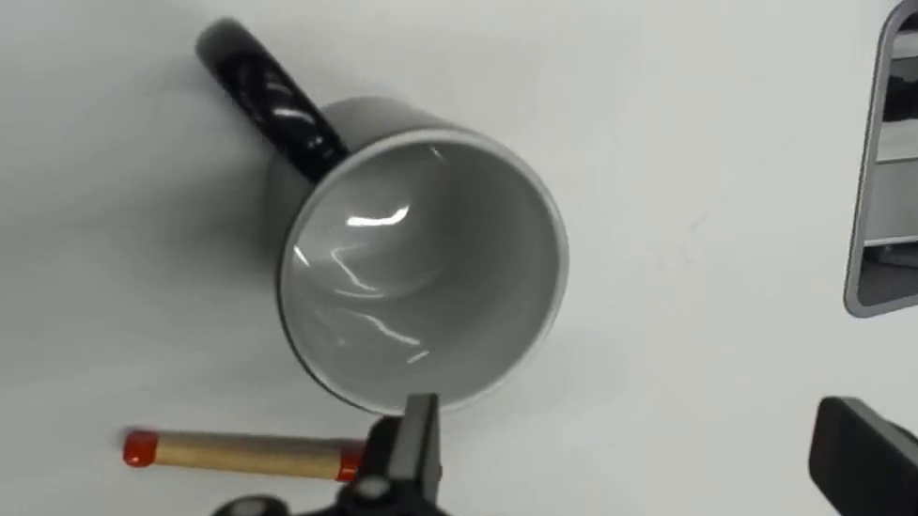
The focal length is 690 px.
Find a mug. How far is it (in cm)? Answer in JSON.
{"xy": [413, 217], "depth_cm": 28.0}
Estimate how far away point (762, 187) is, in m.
0.335
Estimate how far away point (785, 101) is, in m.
0.321
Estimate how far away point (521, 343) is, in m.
0.213
